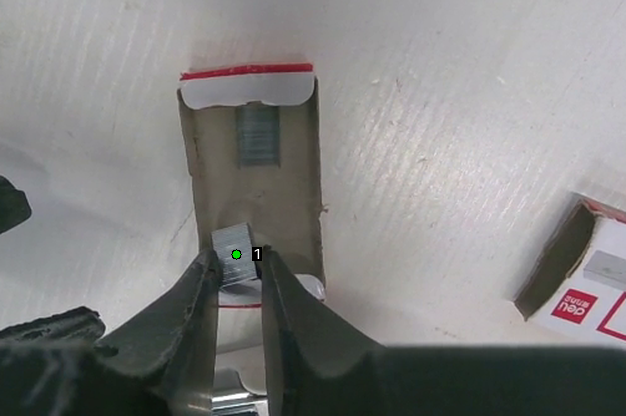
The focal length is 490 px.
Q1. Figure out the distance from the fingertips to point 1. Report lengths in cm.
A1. 0.2

